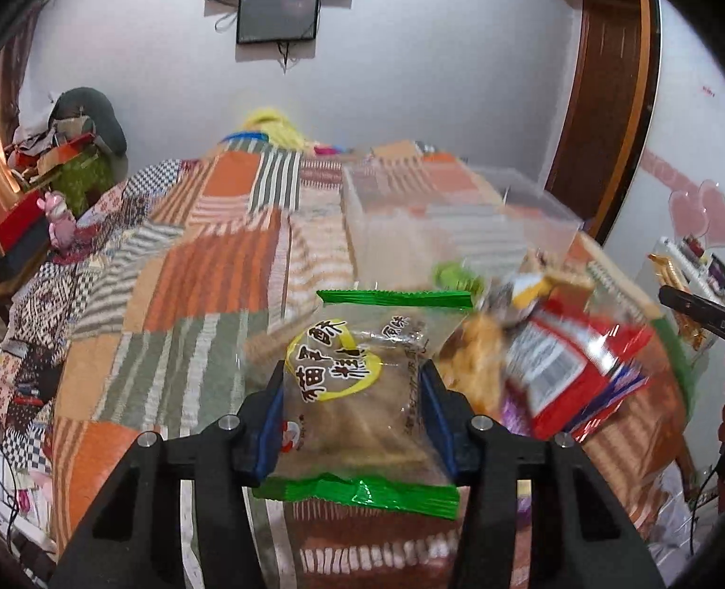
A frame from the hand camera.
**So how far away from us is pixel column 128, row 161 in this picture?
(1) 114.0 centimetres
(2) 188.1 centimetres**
1

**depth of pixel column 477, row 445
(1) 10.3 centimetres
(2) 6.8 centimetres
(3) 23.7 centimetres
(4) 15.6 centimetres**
2

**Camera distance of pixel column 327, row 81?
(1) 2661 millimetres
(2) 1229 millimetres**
2

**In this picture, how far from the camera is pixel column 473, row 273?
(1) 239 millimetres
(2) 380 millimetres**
1

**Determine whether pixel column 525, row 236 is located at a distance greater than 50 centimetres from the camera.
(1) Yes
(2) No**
2

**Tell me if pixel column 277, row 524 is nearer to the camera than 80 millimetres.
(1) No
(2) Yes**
1

